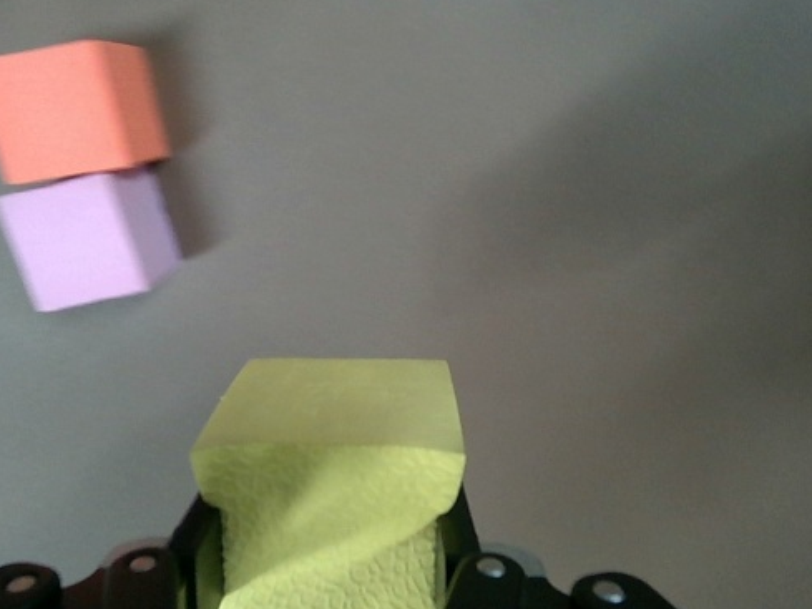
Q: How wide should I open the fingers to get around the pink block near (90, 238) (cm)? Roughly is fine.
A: 8 cm
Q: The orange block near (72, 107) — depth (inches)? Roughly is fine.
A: 12 in
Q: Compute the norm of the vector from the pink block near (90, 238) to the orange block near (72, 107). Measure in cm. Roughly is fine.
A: 6 cm
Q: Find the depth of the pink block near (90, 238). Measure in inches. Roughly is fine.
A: 13 in
